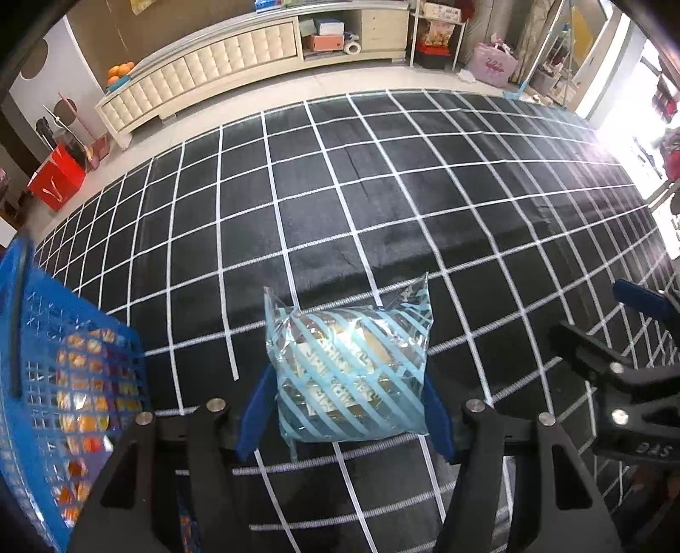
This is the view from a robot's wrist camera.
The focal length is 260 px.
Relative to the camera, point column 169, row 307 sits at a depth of 16 centimeters.
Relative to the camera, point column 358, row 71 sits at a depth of 98 centimeters.
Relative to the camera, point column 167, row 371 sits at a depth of 14 centimeters.
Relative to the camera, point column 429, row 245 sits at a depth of 17 centimeters.
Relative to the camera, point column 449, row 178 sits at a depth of 19 centimeters.
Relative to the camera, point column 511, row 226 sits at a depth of 17 centimeters.
